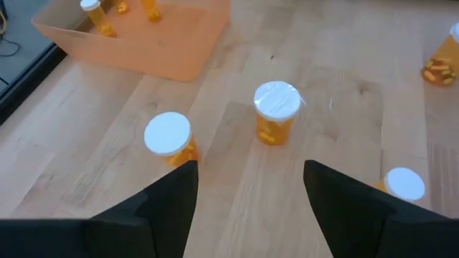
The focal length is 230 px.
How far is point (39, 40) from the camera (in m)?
1.80
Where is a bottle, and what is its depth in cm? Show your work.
Location: (277, 97)
Endpoints: (257, 113), (296, 113)
Size in the image = 296 - 257 = 39 px
True size: about 3.7 cm
Distance = focal length * true size / size in the image = 230 * 3.7 / 39 = 21.8 cm
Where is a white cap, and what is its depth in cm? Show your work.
Location: (168, 130)
Endpoints: (145, 141), (190, 126)
Size in the image = sqrt((190 - 145)^2 + (141 - 126)^2) = 47 px
True size: about 4.3 cm
Distance = focal length * true size / size in the image = 230 * 4.3 / 47 = 21.0 cm
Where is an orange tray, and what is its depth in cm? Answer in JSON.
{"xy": [161, 49], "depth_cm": 28.5}
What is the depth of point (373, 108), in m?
0.28
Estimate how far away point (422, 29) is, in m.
0.34
